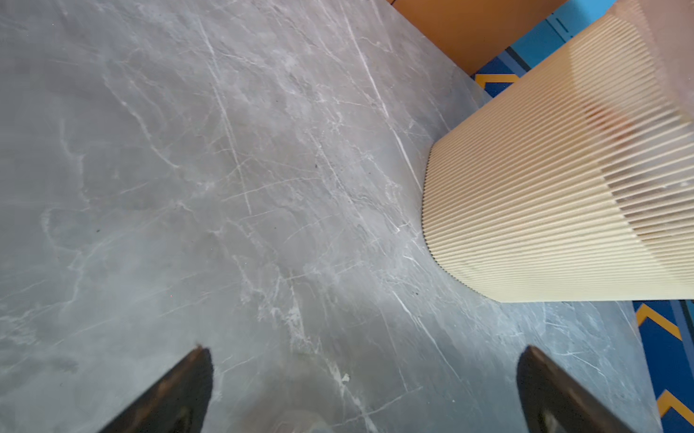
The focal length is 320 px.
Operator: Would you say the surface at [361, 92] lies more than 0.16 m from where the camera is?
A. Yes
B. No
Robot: A. Yes
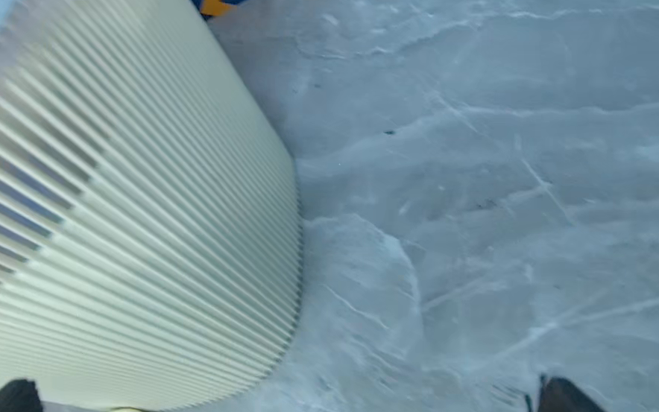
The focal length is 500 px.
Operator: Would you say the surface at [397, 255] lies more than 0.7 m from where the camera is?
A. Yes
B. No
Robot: B. No
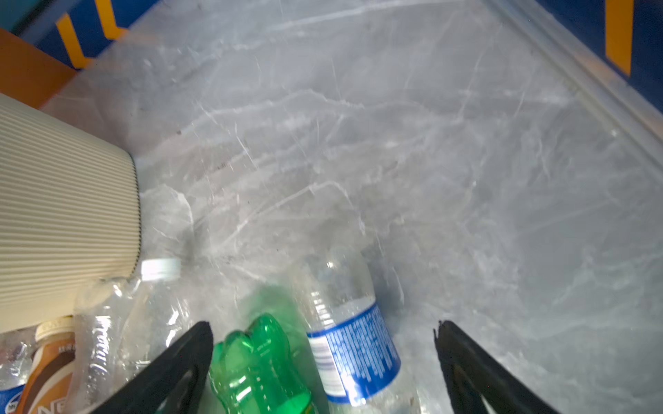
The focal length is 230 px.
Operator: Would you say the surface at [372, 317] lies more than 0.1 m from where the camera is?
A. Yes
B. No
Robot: A. Yes
